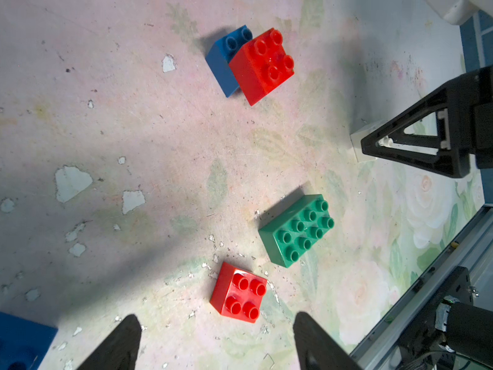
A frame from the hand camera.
**Question:** Relative to the gripper's current aim, how far over and up or down is the loose blue brick near [4, 347]?
**Answer:** Left: 9.7 cm, down: 1.1 cm.

**Question:** What is the lateral distance, with direction, from the gripper tips to the red brick near [239, 293]?
**Answer:** Right: 1.6 cm.

**Question:** fingertips to the green brick near [295, 230] under 7.5 cm? Write 1 for yes and 0 for no.
**Answer:** 0

**Question:** I want to know how far the red brick near [239, 293] is from the camera.
**Answer:** 14.7 cm.

